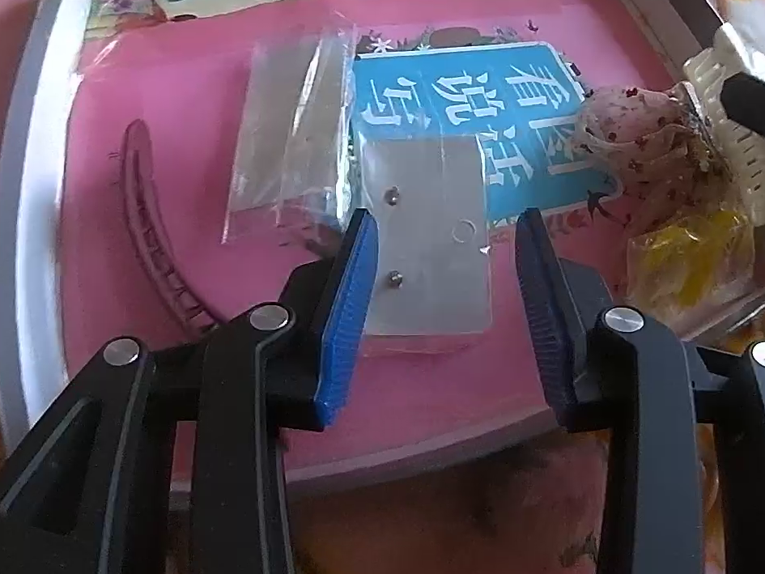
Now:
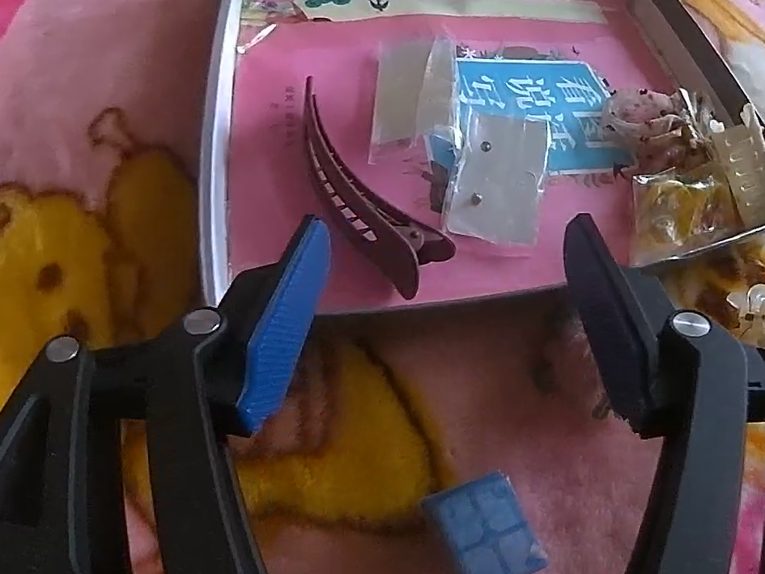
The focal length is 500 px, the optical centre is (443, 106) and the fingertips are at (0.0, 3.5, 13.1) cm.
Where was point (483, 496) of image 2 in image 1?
out of view
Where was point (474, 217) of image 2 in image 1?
[390, 305]
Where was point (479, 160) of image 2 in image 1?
[385, 219]
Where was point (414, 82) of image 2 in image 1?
[287, 106]
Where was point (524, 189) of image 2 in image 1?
[459, 250]
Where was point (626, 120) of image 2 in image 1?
[610, 137]
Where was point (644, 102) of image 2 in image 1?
[634, 106]
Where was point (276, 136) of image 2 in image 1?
[115, 199]
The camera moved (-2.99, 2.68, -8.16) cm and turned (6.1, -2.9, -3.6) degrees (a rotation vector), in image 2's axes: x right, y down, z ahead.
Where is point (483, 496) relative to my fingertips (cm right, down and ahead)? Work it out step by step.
Same point in image 1: out of view, so can't triangulate
Depth ≈ 12.9 cm
Right of the camera ≈ 1.4 cm
Down from the camera ≈ 13.1 cm
Offset = (right, down, depth) - fingertips = (1.4, 13.1, 12.9) - (0.0, 3.5, 13.1) = (1.4, 9.6, -0.2) cm
Between the fingers? no
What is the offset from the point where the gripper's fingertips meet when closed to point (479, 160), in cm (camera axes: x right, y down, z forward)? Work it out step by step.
Same point in image 1: (385, 219)
Lens distortion: small
Without the rotation = (385, 219) rotated by (-6.1, 2.9, 3.6) degrees = (400, 273)
Disparity in y = 273 - 160 = 113 px
Pixels from centre = 273 - 106 = 167 px
Depth = (focal length · move down - pixels from centre · move ahead) / disparity = (500 · 2.68 - 167 · (-8.16)) / 113 = (1340 - (-1362.72)) / 113 = 2702.72 / 113 = 23.9 cm
Right of the camera = (x - centre x) · depth / focal length = (479 - 443) · 23.9 / 500 = 1.7 cm
Down from the camera = (y - centre y) · depth / focal length = (160 - 106) · 23.9 / 500 = 2.6 cm
Offset = (right, down, depth) - fingertips = (1.7, 2.6, 23.9) - (0.0, 3.5, 13.1) = (1.7, -0.9, 10.8) cm
Between the fingers? no
